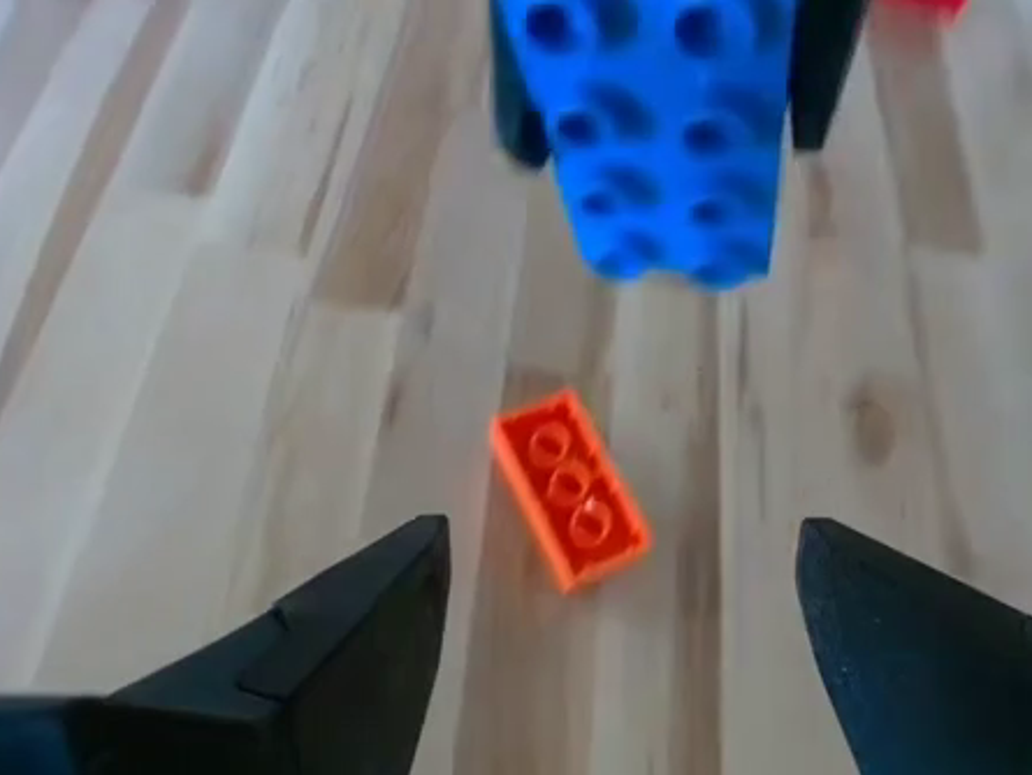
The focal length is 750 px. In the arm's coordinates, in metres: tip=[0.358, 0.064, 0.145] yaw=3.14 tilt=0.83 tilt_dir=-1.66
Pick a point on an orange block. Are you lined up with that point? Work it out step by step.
Orange block: pixel (580, 511)
Spot straight below the gripper: (555, 700)
Offset right in the picture ≈ 0.007 m
Offset up in the picture ≈ 0.059 m
Picture right, in the arm's axes = (cos(yaw), sin(yaw)) = (cos(3.14), sin(3.14)) = (-1.000, 0.002)
Picture up, in the arm's axes = (-sin(yaw), cos(yaw)) = (-0.002, -1.000)
Move = offset right * picture right + offset up * picture up = 0.007 * (-1.000, 0.002) + 0.059 * (-0.002, -1.000) = (-0.007, -0.059) m
Target = tip + move = (0.358, 0.064) + (-0.007, -0.059) = (0.351, 0.005) m
Length of the move = sqrt((-0.007)^2 + (-0.059)^2) = 0.059 m
Lined up (within 0.02 m)? 0.059 >= 0.02, so no
